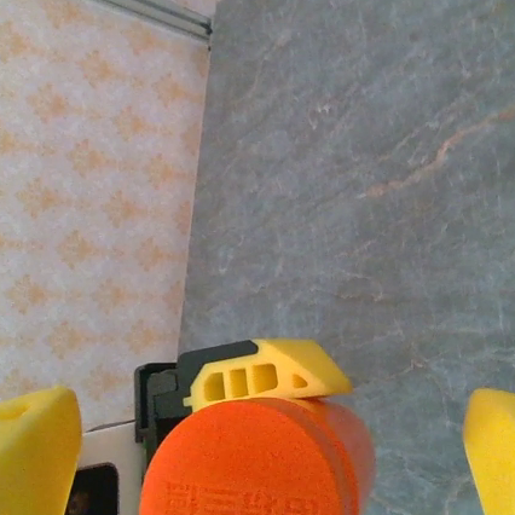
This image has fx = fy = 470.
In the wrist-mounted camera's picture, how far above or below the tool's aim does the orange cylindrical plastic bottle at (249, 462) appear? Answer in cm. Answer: 2.4 centimetres down.
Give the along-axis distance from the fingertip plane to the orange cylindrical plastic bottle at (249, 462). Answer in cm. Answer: 0.7 centimetres.
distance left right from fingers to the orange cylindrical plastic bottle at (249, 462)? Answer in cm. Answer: 0.6 centimetres left.
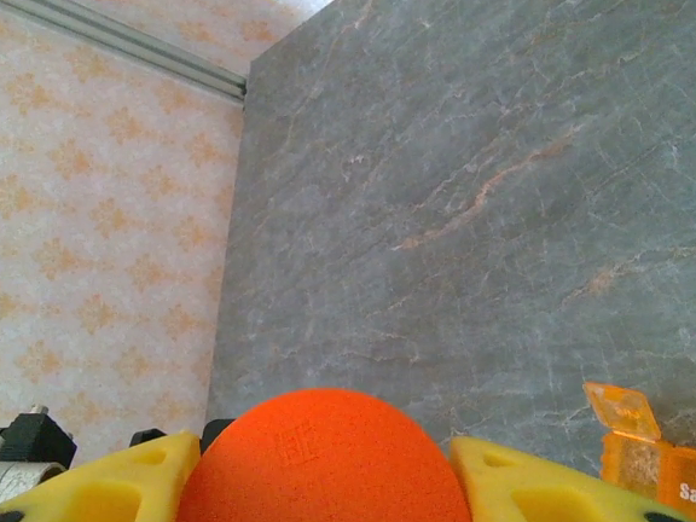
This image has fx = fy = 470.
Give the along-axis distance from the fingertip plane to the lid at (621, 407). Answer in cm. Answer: 11.3 centimetres.
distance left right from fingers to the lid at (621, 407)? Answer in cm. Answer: 14.4 centimetres right.
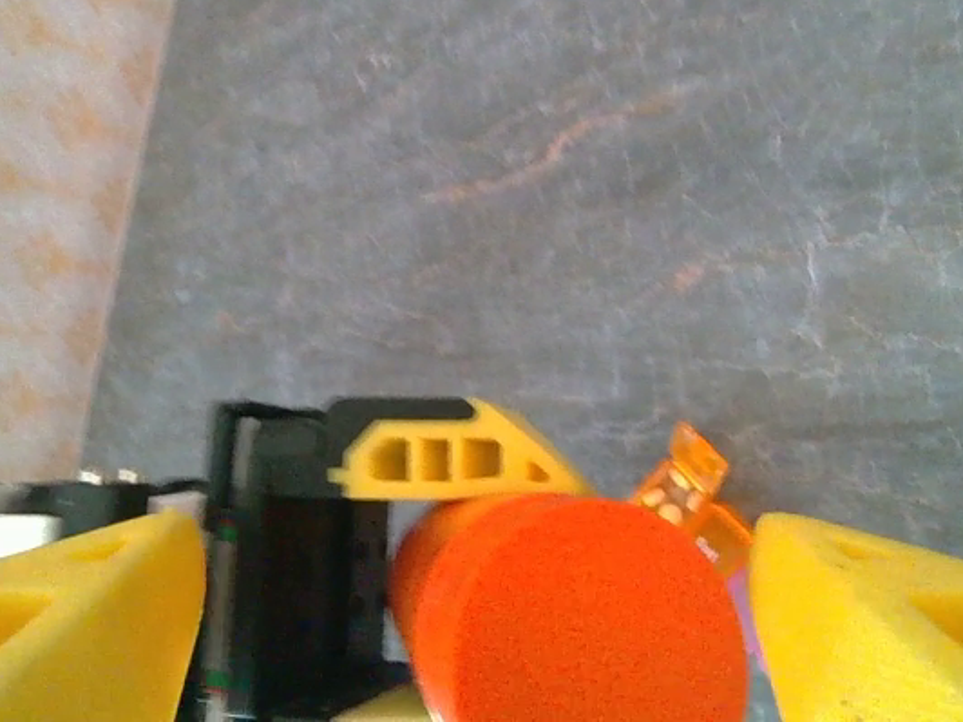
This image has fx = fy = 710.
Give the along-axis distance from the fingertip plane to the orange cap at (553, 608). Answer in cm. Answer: 0.8 centimetres.
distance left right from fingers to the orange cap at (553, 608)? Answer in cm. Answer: 1.2 centimetres right.
